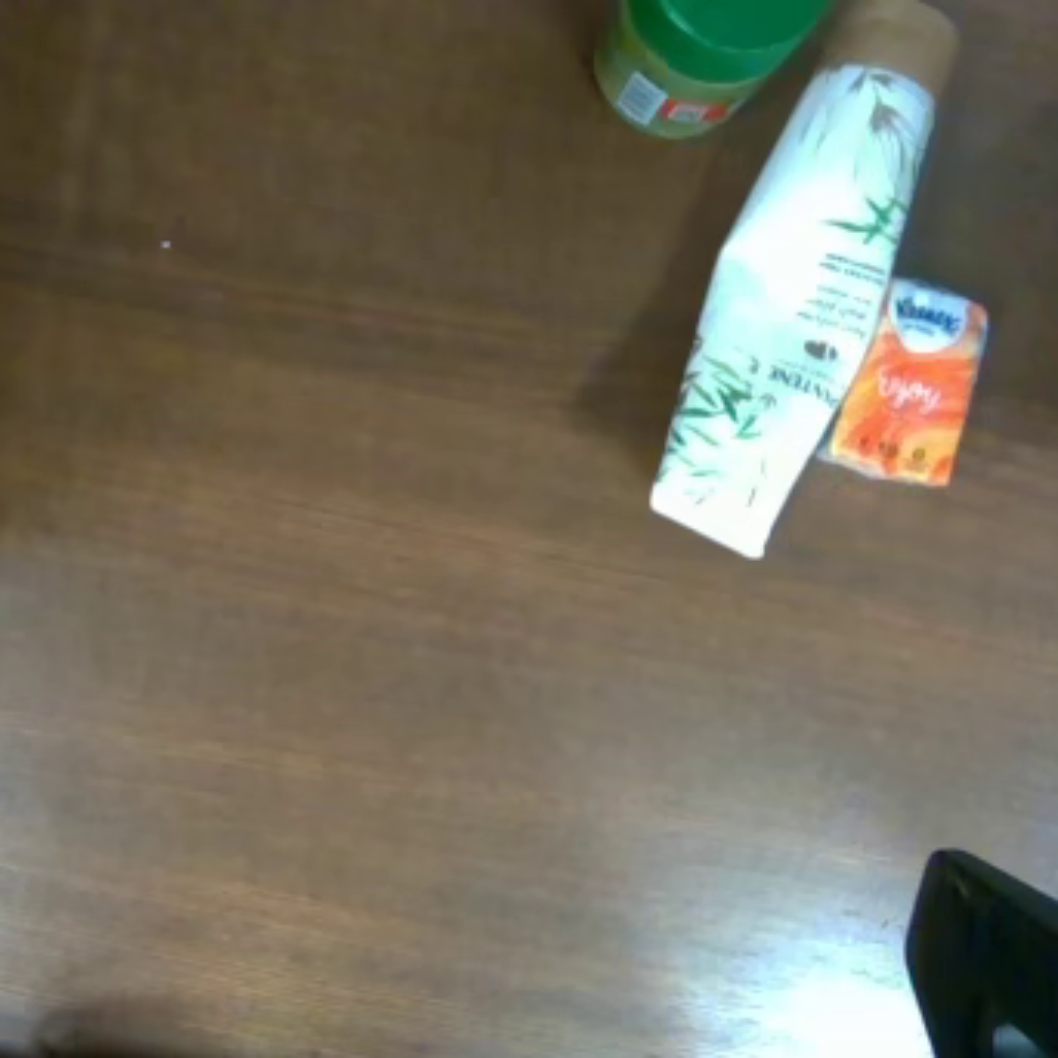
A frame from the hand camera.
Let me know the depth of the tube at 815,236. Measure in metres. 0.385m
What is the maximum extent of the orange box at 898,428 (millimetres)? 78mm
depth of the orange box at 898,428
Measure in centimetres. 40.0cm
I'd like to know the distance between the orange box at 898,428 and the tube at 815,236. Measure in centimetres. 8.3cm
